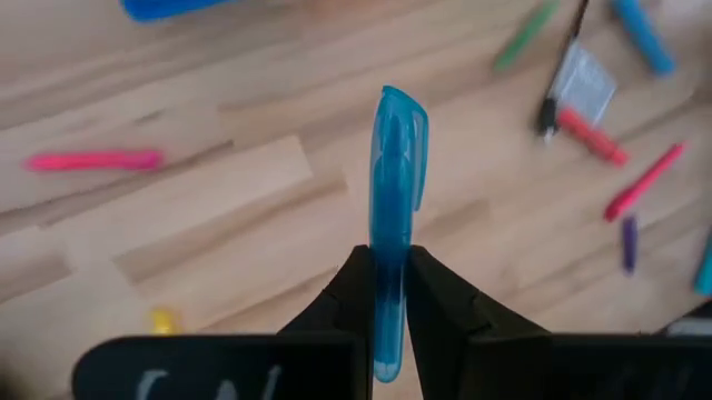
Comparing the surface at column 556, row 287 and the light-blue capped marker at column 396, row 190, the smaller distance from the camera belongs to the light-blue capped marker at column 396, row 190.
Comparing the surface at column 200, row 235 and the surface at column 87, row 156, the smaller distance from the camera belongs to the surface at column 87, row 156.
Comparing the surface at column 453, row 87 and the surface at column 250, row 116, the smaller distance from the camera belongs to the surface at column 250, row 116.
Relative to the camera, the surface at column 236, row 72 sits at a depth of 11in.
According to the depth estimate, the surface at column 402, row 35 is 12in from the camera.
